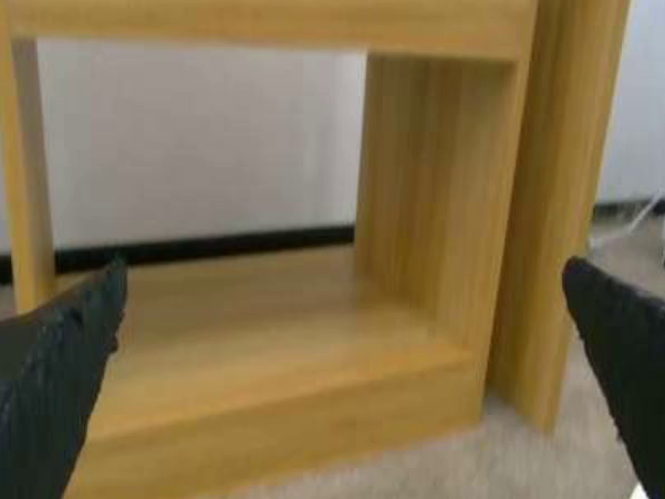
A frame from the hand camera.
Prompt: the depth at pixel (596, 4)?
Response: Approximately 0.676 metres.

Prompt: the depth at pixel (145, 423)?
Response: Approximately 0.580 metres.

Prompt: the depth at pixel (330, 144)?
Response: Approximately 1.281 metres.

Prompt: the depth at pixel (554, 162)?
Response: Approximately 0.738 metres.

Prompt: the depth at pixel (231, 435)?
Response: Approximately 0.625 metres.

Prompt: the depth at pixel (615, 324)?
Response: Approximately 0.105 metres.

